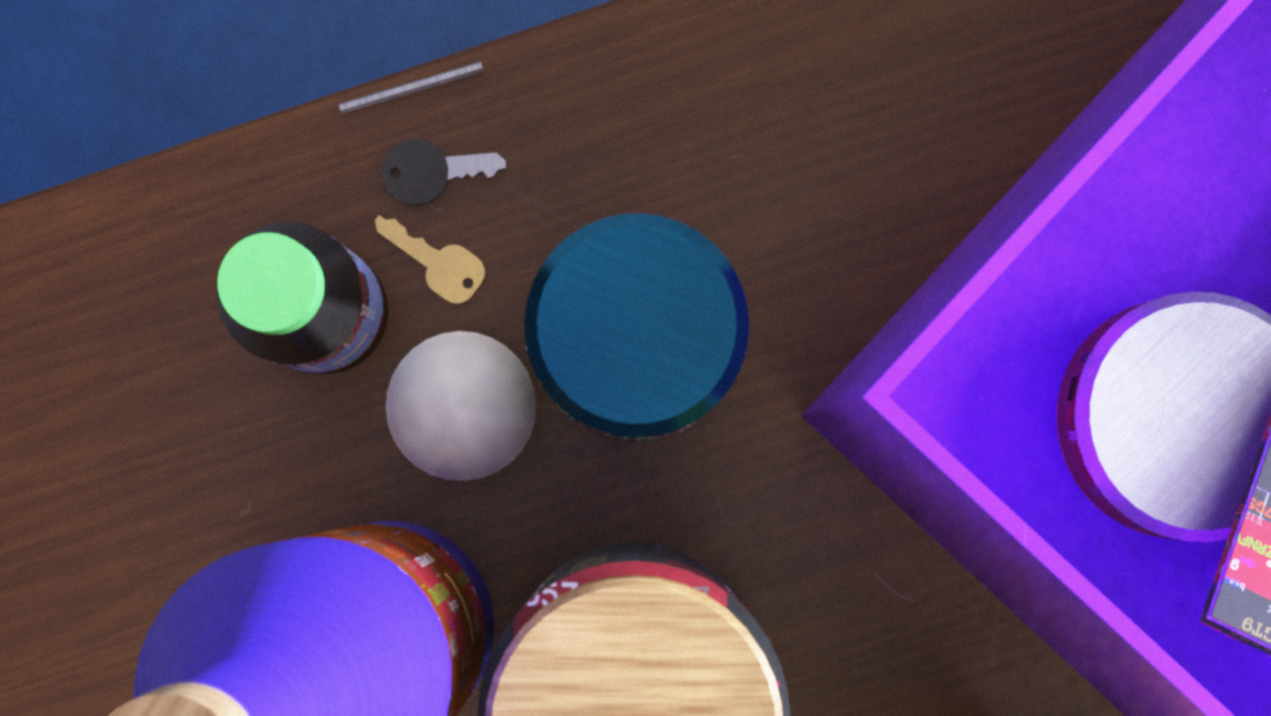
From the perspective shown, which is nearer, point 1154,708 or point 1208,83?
point 1154,708

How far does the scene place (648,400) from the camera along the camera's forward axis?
0.508 metres

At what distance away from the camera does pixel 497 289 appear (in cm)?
63.3

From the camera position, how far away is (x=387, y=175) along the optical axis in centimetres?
63.2

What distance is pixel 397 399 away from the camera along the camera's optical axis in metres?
0.589

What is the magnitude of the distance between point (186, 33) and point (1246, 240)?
1055 mm

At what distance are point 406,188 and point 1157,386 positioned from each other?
0.889ft

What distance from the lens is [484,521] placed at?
2.059 feet

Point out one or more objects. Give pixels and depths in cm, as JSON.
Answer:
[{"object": "can", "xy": [636, 326], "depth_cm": 51.0}]

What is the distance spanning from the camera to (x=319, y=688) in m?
0.394

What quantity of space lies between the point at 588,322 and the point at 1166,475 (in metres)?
0.215

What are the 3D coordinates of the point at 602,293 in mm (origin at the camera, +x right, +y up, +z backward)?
(-10, 19, -510)

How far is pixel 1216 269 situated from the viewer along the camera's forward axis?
24.83 inches

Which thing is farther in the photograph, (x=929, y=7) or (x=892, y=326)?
(x=929, y=7)

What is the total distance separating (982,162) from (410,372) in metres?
0.220

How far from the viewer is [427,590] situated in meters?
0.486

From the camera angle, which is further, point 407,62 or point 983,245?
point 407,62

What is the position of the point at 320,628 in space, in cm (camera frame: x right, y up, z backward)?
(-7.4, -6.3, -40.9)
